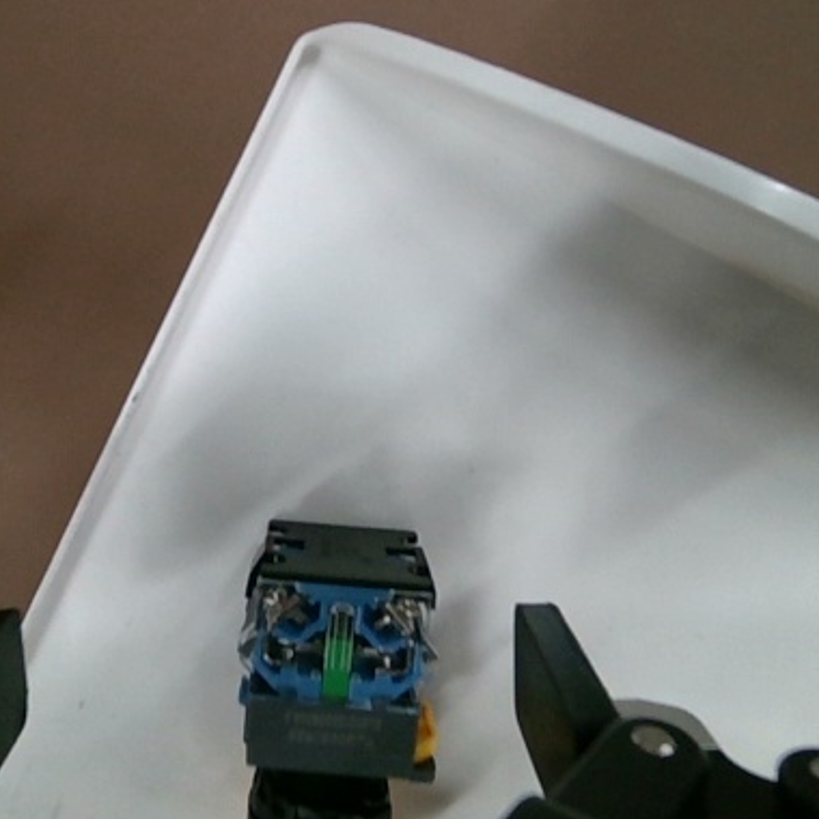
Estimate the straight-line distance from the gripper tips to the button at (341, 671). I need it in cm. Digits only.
1.8

